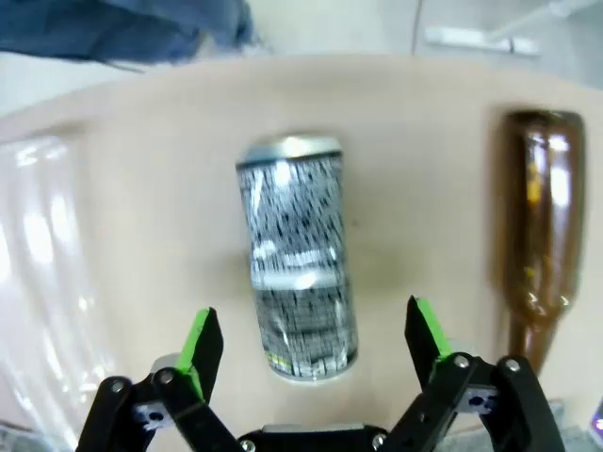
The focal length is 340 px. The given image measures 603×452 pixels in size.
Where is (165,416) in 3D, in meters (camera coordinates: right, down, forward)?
(-0.041, 0.055, 0.087)

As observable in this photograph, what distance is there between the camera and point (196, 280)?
199 millimetres

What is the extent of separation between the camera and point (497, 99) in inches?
6.87

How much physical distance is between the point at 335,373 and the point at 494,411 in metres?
0.088

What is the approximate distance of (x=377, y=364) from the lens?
215mm

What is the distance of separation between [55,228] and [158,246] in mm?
81

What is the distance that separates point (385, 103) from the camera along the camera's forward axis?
0.578 ft

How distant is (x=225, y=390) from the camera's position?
8.63 inches

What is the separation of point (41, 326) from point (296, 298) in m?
0.215

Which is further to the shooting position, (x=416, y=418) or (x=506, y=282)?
(x=506, y=282)

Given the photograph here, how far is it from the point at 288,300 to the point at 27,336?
0.237 m

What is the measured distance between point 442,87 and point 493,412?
166 millimetres

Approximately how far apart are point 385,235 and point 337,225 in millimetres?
57

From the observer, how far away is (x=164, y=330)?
0.680 ft

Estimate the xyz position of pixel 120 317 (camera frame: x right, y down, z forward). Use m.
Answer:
(-0.122, 0.057, 0.205)

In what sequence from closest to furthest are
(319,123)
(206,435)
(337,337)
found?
(206,435) < (337,337) < (319,123)

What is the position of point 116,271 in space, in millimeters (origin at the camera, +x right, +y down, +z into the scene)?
(-118, 25, 197)

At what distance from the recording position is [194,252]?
0.195 m

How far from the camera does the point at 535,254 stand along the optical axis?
6.37 inches

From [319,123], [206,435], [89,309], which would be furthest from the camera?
[89,309]

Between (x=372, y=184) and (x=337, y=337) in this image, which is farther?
(x=372, y=184)

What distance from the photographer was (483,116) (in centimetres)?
17.7

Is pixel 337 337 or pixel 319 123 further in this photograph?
pixel 319 123
